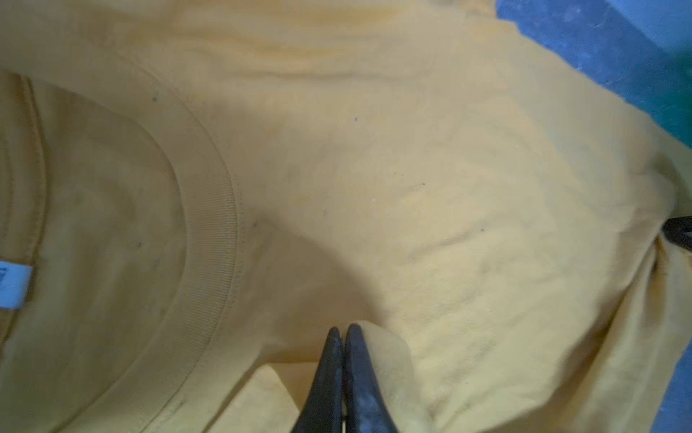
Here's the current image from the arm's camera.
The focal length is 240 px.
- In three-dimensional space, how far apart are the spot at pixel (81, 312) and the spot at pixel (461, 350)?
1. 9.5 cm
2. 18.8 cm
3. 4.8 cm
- 2
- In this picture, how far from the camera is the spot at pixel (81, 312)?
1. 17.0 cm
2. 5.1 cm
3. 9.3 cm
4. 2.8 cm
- 3
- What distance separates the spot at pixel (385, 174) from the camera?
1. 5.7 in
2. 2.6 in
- 1
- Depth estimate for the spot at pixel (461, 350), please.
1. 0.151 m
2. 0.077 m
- 1
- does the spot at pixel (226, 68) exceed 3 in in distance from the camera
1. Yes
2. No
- 1
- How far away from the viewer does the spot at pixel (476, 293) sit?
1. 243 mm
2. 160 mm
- 2
